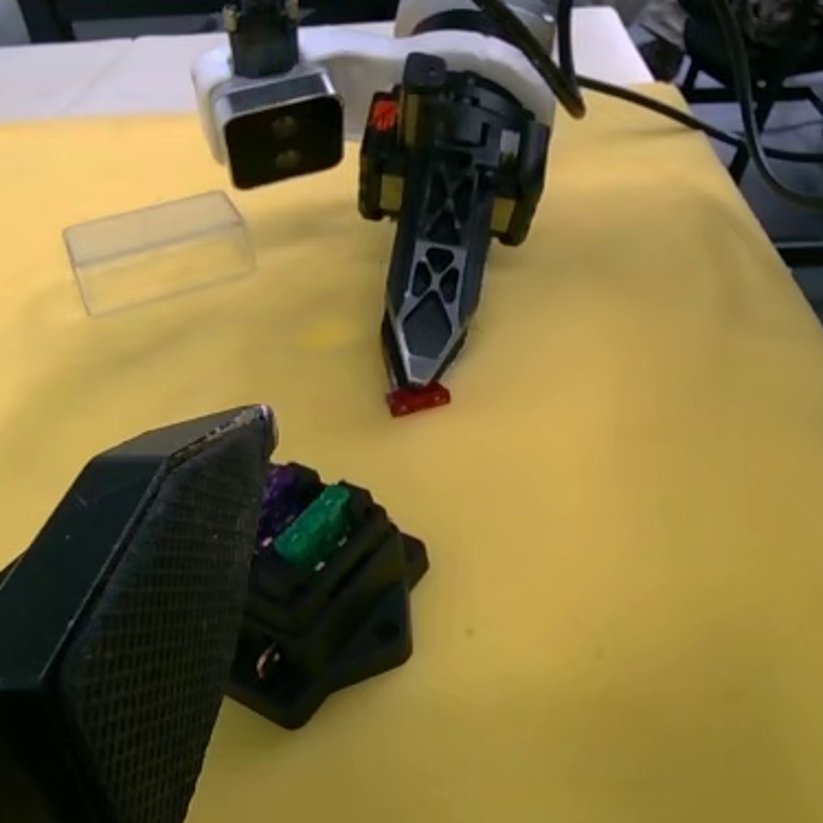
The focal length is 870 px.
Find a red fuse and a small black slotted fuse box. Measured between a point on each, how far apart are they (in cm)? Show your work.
Red fuse: at (407, 400), depth ≈ 23.6 cm
Small black slotted fuse box: at (334, 571), depth ≈ 15.6 cm
Offset in the image plane ≈ 2.8 cm
Depth offset = 23.6 - 15.6 = 8.0 cm
Total distance = √(offset in the image plane² + depth offset²) = √(2.8² + 8.0²) = 8.5 cm
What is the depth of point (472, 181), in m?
0.26
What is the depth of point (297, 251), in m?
0.32
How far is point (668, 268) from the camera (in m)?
0.29
